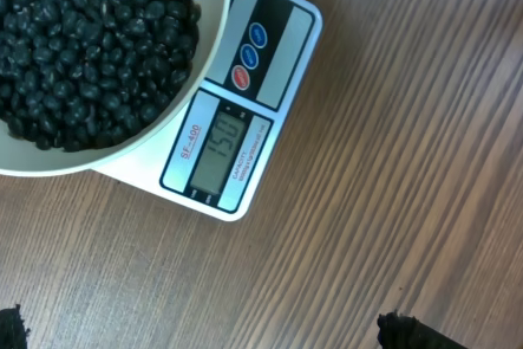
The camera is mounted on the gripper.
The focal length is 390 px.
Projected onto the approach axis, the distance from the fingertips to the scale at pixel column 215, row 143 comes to 170 mm.
